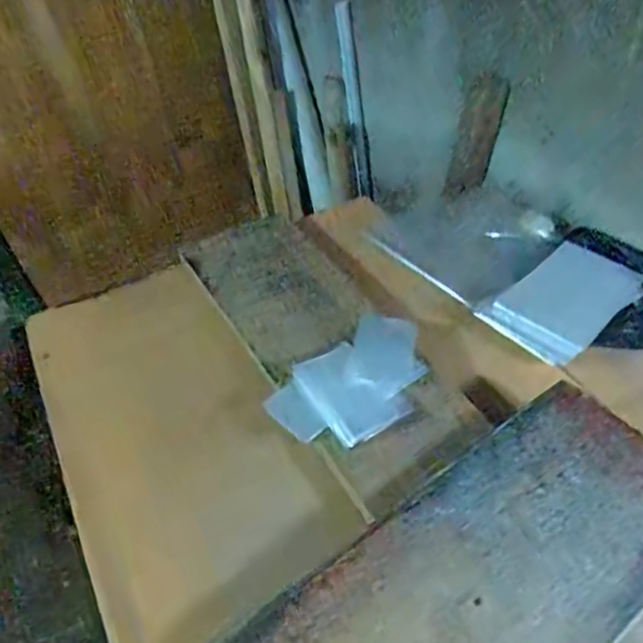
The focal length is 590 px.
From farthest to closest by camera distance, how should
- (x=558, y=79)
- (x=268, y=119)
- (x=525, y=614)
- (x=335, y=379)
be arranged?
(x=268, y=119) > (x=558, y=79) > (x=335, y=379) > (x=525, y=614)

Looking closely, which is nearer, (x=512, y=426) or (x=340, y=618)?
(x=340, y=618)

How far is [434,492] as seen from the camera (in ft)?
1.707

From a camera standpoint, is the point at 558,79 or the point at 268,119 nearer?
the point at 558,79

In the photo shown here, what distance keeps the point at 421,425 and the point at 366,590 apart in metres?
0.186

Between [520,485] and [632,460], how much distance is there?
0.342 feet

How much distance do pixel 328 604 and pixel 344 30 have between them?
1113mm

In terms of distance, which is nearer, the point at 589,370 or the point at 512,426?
the point at 512,426

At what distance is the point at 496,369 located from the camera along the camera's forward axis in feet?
2.293

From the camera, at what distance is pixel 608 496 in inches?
19.91

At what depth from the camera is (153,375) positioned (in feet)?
2.229

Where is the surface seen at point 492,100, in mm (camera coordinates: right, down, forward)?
(259, -335, 902)

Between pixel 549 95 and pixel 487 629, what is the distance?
2.384 ft

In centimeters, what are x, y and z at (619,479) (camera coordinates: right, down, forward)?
(25.8, 13.7, 51.4)

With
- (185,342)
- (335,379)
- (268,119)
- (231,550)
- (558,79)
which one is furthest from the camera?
(268,119)

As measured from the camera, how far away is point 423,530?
0.494m

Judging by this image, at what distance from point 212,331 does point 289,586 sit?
31.3cm

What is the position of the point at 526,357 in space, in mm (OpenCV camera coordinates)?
(237, 41, 687)

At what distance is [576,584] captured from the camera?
45.9cm

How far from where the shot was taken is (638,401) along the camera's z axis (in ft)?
2.097

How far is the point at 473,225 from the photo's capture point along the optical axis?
88.6 centimetres

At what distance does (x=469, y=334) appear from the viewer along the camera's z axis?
2.342 feet

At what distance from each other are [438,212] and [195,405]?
19.45 inches
